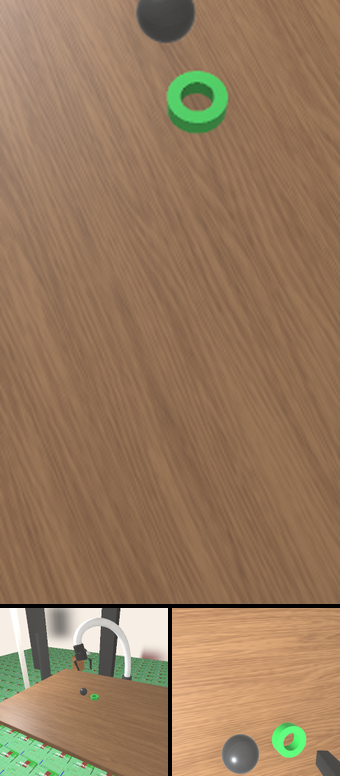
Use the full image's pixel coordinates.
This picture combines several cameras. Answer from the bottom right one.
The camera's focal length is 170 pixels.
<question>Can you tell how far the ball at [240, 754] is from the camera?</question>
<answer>Roughly 22.6 cm</answer>
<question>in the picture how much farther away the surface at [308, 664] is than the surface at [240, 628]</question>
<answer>Roughly 4.8 cm</answer>
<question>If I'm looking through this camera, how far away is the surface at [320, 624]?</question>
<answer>Roughly 29.9 cm</answer>
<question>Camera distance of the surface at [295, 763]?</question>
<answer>Roughly 32.4 cm</answer>
